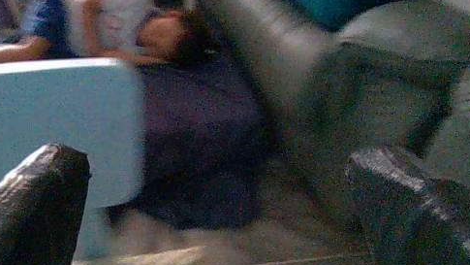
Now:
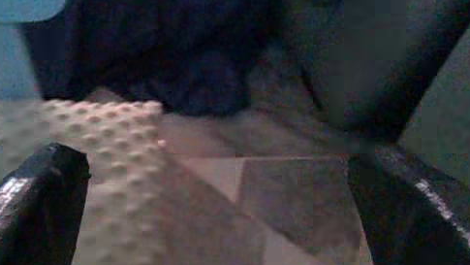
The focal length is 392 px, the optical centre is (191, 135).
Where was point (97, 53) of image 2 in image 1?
hidden
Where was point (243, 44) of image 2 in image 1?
[249, 162]
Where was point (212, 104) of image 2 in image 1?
[229, 217]
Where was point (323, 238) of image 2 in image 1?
out of view
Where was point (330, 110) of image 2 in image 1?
[331, 215]
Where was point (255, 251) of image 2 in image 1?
out of view
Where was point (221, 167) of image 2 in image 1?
out of view
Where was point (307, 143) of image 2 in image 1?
[316, 244]
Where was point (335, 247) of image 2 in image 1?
out of view
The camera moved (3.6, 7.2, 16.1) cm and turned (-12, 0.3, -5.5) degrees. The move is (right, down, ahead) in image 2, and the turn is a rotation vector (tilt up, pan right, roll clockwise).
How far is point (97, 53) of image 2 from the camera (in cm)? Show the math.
In image 1: hidden, so can't triangulate
Depth ≈ 80.5 cm
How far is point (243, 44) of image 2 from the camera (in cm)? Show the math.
In image 1: (249, 162)
Lens distortion: small
Without the rotation = (249, 162) rotated by (12, -0.3, 5.5) degrees = (248, 85)
Shift in y = 85 - 44 = 41 px
Pixels from centre = 85 - 135 = -50 px
Depth = (focal length × move down - pixels from centre × move ahead) / shift = (392 × 7.2 - (-50) × 16.1) / 41 = (2822.4 - (-805)) / 41 = 3627.4 / 41 = 88.5 cm
